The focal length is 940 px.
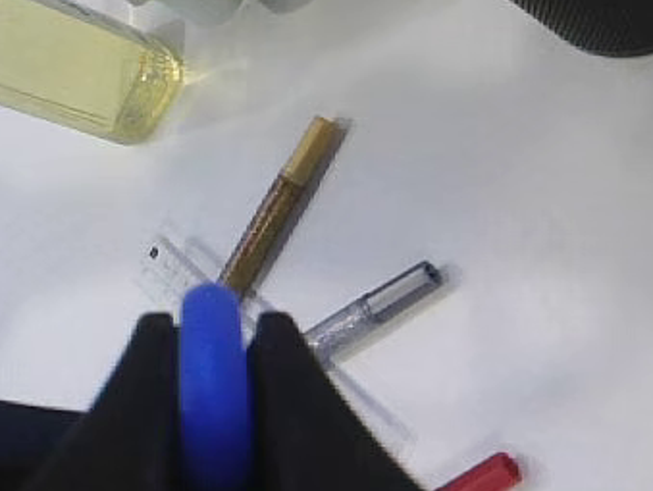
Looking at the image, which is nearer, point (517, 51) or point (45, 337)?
point (517, 51)

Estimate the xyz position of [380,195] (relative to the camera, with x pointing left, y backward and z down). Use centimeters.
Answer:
(-2.4, -42.3, -2.2)

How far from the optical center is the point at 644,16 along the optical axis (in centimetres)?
33.0

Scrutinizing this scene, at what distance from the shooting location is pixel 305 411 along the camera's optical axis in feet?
0.308

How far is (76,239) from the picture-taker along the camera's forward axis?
1.803 feet

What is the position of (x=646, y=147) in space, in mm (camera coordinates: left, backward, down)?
(-114, -356, -36)

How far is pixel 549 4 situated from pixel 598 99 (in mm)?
60

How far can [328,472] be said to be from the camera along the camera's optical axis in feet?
0.276

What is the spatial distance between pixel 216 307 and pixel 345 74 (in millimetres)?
350

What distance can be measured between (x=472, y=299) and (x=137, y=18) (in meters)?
0.280

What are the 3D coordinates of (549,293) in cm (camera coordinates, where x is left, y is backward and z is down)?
(-8.2, -37.0, 1.7)

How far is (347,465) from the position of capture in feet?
0.281

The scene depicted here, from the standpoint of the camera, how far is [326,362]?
42.6 centimetres

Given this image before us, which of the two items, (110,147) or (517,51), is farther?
(110,147)

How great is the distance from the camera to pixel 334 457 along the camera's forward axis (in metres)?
0.087

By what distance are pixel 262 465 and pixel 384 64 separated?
35.5 cm

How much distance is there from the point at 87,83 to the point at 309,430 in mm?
416

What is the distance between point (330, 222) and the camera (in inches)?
17.22

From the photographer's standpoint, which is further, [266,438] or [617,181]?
[617,181]

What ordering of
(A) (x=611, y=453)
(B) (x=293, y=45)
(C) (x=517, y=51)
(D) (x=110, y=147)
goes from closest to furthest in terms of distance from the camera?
(A) (x=611, y=453) → (C) (x=517, y=51) → (B) (x=293, y=45) → (D) (x=110, y=147)

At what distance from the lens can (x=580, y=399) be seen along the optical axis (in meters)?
0.358

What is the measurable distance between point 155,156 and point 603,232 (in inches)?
10.05

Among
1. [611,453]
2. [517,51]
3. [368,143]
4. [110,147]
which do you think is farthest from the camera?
[110,147]
